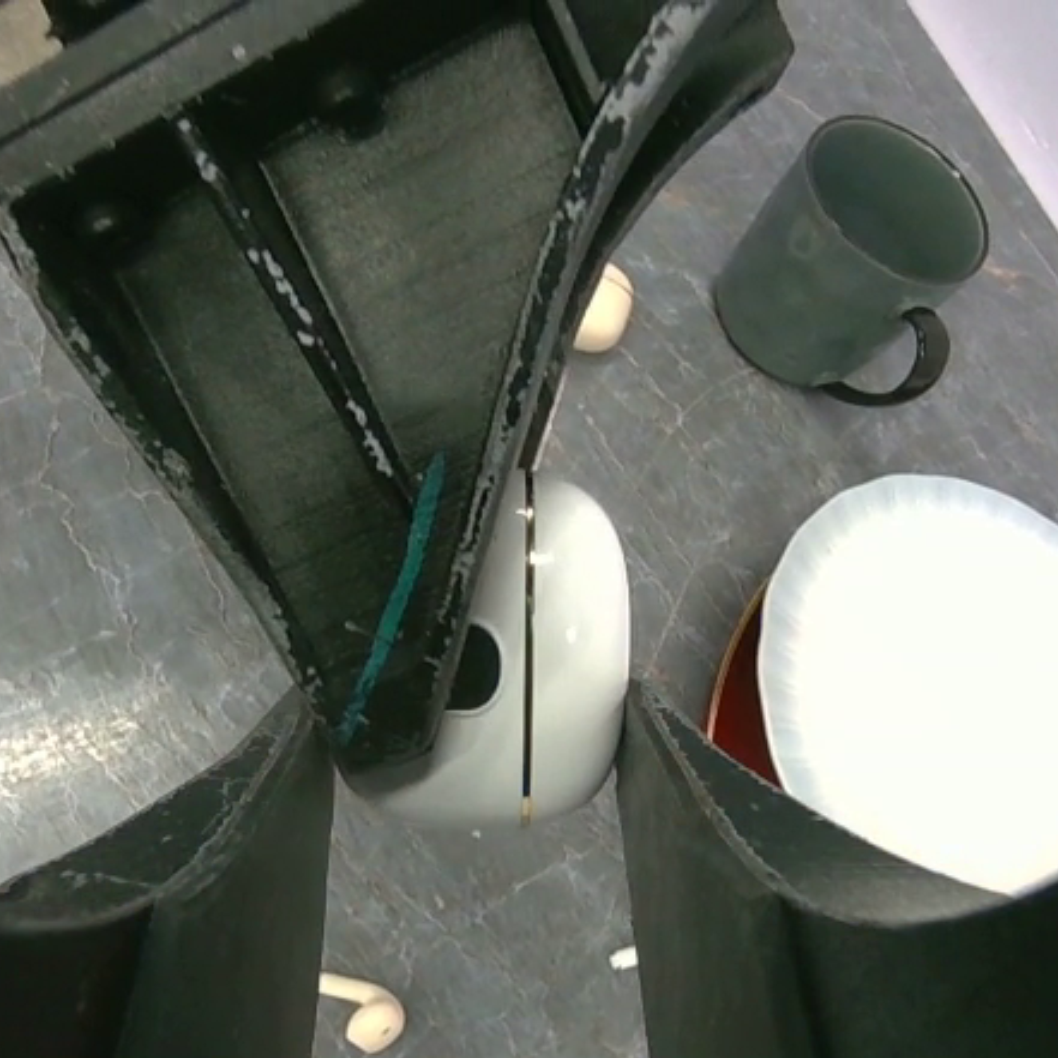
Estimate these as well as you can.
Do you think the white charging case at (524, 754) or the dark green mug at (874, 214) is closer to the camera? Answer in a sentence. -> Of the white charging case at (524, 754) and the dark green mug at (874, 214), the one in front from the camera's view is the white charging case.
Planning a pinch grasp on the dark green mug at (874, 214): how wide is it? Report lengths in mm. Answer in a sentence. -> Side to side, the width of the dark green mug at (874, 214) is about 84 mm.
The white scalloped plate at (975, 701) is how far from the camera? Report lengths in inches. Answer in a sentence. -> The white scalloped plate at (975, 701) has a depth from the camera of 15.3 in.
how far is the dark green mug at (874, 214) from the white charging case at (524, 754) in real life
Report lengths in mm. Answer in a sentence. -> The vector from the white charging case at (524, 754) to the dark green mug at (874, 214) has a length of 401 mm.
